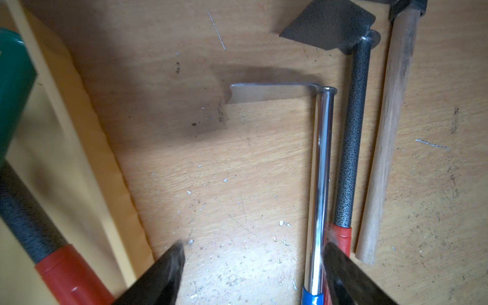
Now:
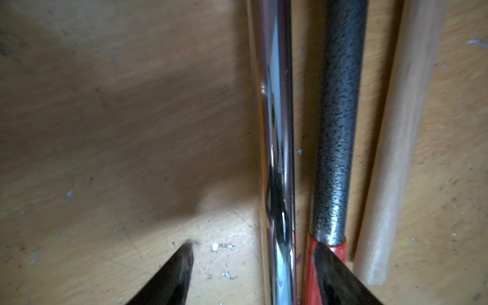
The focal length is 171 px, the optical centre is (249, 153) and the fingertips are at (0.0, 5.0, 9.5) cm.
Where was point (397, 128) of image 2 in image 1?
[377, 175]
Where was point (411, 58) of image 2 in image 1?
[382, 145]
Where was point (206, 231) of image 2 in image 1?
[278, 213]
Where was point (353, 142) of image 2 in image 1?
[355, 178]
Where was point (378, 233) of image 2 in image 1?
[369, 230]
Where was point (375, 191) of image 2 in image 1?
[367, 207]
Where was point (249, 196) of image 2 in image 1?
[302, 198]
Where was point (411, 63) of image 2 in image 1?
[382, 147]
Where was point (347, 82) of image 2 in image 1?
[353, 151]
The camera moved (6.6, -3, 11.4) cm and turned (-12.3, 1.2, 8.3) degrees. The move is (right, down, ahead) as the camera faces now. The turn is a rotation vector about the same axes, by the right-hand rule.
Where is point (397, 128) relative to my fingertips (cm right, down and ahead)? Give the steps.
In image 1: (377, 175)
Lens distortion: small
Corrected for the turn = (377, 175) rotated by (12.3, -1.2, -8.3) degrees = (372, 120)
Disparity in x = 372 - 397 = -25 px
Pixels from centre = 372 - 249 = 123 px
Depth = (focal length × move right - pixels from centre × move ahead) / disparity = (171 × 6.6 - 123 × 11.4) / (-25) = (1128.6 - 1402.2) / (-25) = -273.6 / (-25) = 10.9 cm
Right of the camera = (x - centre x) × depth / focal length = (397 - 249) × 10.9 / 171 = 9.4 cm
Down from the camera = (y - centre y) × depth / focal length = (128 - 153) × 10.9 / 171 = -1.6 cm
From the fingertips = (right, down, depth) - fingertips = (9.4, -1.6, 10.9) - (0.0, 5.0, 9.5) = (9.4, -6.6, 1.4) cm
Between the fingers? no
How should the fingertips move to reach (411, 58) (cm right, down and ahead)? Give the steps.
In image 1: (382, 145)
Lens distortion: small
Corrected for the turn = (382, 145) rotated by (12.3, -1.2, -8.3) degrees = (377, 88)
Disparity in x = 377 - 411 = -34 px
Pixels from centre = 377 - 249 = 128 px
Depth = (focal length × move right - pixels from centre × move ahead) / disparity = (171 × 6.6 - 128 × 11.4) / (-34) = (1128.6 - 1459.2) / (-34) = -330.6 / (-34) = 9.7 cm
Right of the camera ≈ 9.2 cm
Down from the camera ≈ -5.1 cm
From the fingertips = (right, down, depth) - fingertips = (9.2, -5.1, 9.7) - (0.0, 5.0, 9.5) = (9.2, -10.1, 0.2) cm
Between the fingers? no
